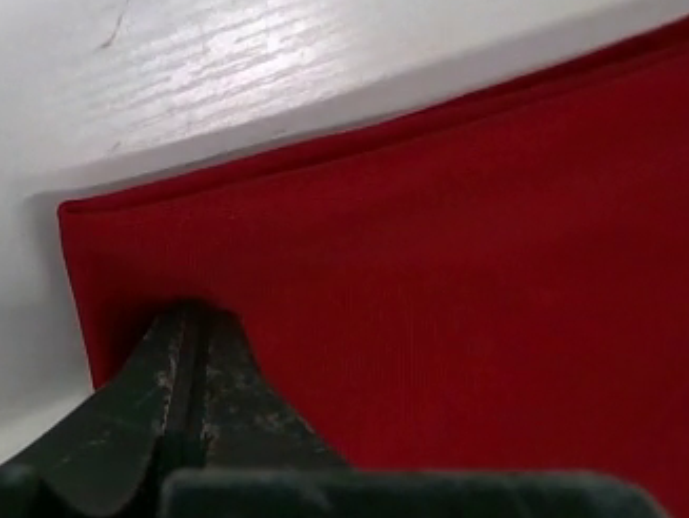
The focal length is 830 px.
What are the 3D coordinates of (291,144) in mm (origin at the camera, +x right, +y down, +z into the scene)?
(-10, -20, 144)

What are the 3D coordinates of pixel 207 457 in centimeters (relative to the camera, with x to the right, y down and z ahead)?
(-1.3, 1.9, 8.0)

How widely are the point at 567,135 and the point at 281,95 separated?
0.209ft

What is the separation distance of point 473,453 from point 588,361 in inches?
1.45

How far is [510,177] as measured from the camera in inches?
6.66

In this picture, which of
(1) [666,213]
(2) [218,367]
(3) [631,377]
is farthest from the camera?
(3) [631,377]

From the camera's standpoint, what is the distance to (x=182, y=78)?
0.129 metres

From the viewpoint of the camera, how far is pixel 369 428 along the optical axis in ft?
0.597

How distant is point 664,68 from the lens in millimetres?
176

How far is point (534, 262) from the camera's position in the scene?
0.605 ft

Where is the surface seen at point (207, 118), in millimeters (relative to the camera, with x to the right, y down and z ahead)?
(-23, -23, 134)

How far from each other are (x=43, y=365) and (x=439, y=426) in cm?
9.3

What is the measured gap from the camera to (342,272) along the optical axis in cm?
15.9

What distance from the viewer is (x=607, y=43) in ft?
0.557

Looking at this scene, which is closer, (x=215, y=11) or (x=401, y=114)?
(x=215, y=11)

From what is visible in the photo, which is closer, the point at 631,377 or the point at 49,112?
the point at 49,112

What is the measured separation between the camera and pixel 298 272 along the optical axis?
154mm

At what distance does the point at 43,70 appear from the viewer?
118mm

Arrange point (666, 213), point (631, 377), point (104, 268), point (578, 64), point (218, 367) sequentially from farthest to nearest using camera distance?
point (631, 377), point (666, 213), point (578, 64), point (104, 268), point (218, 367)

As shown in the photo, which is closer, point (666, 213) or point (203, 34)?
point (203, 34)

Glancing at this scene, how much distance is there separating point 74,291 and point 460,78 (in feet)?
0.263

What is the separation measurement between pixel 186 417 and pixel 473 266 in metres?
0.097

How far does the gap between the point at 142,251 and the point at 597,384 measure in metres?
0.131
